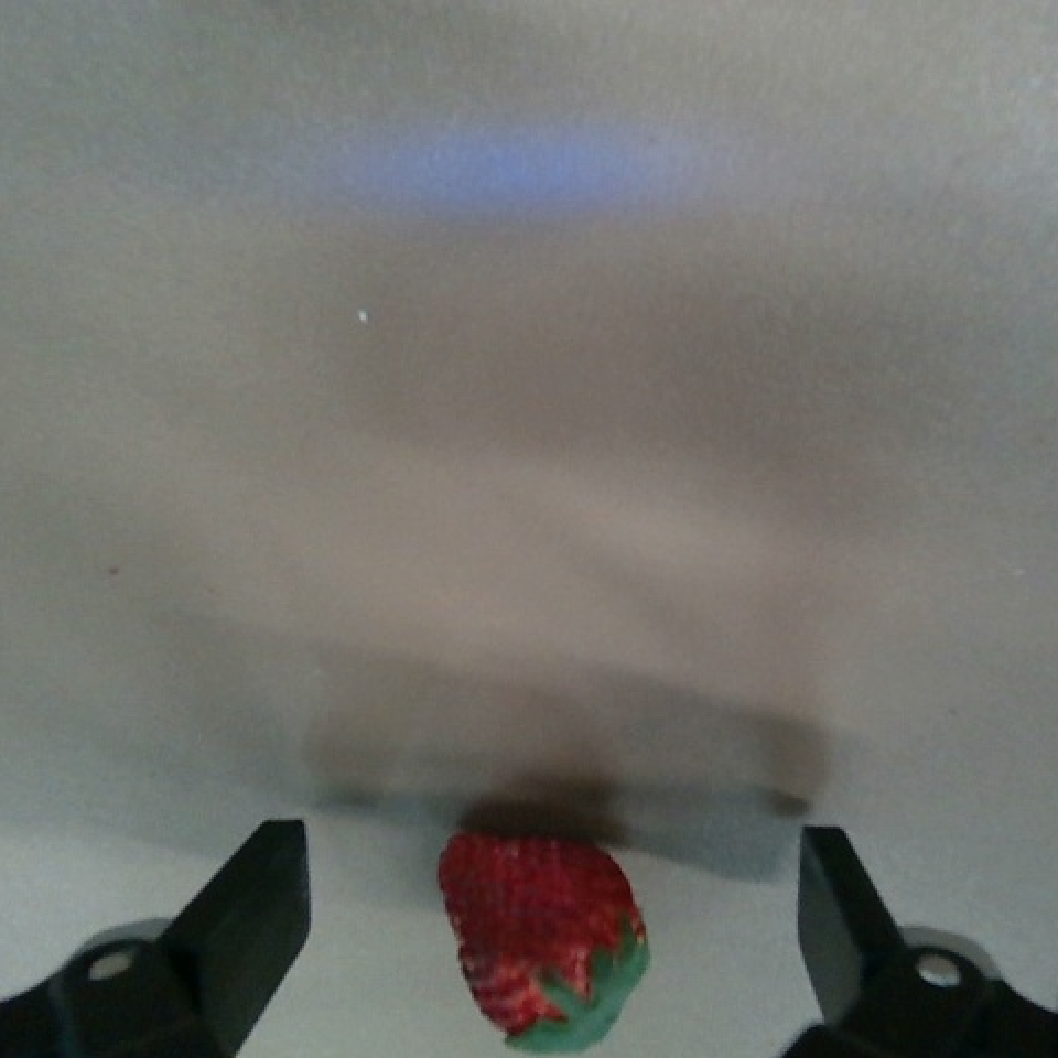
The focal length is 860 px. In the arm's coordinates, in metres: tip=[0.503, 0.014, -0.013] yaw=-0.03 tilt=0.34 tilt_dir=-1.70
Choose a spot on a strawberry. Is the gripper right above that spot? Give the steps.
Strawberry: pixel (547, 920)
Going straight down, the gripper lands at: (562, 843)
Gap right in the image ≈ 0.001 m
Gap up in the image ≈ 0.014 m, ignoring height (the point only appears below the landing spot because of the viewpoint)
Image right, in the arm's axes = (cos(yaw), sin(yaw)) = (cos(-0.03), sin(-0.03)) = (1.000, -0.030)
Image up, in the arm's axes = (-sin(yaw), cos(yaw)) = (0.030, 1.000)
Move = gap right × image right + gap up × image up = 0.001 × (1.000, -0.030) + 0.014 × (0.030, 1.000) = (0.001, 0.014) m
New position = tip + move = (0.503, 0.014) + (0.001, 0.014) = (0.504, 0.028) m
Distance to move = √(0.001² + 0.014²) = 0.014 m
Lined up (within 0.02 m)? 0.014 < 0.02, so yes
